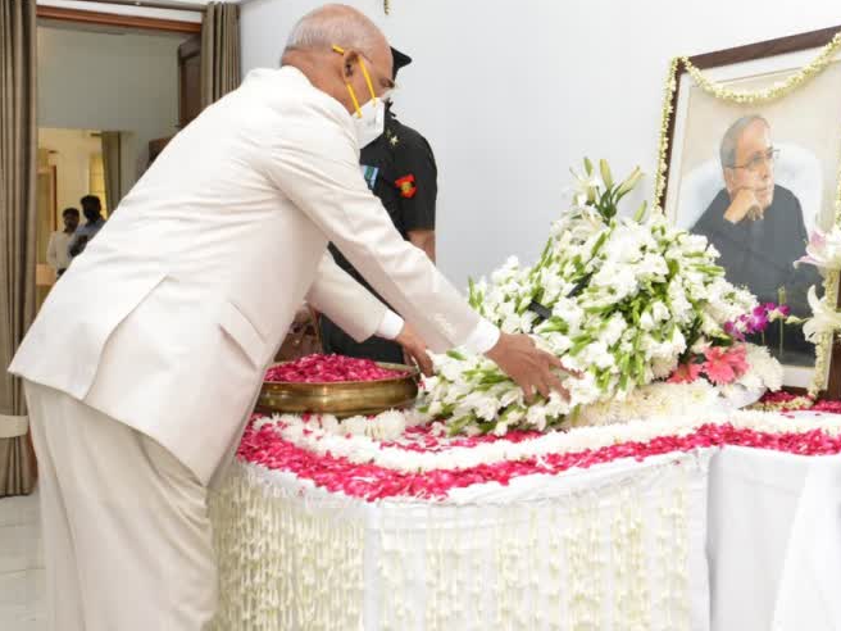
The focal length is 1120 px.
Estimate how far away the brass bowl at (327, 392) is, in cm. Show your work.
Edge pixels: (255, 407), (417, 383)
Physical span ≈ 33.3 cm
Span in pixels = sqrt((417 - 255)^2 + (407 - 383)^2) = 164 px
Distance = focal length * physical span / span in pixels = 1120 * 33.3 / 164 = 227.4 cm
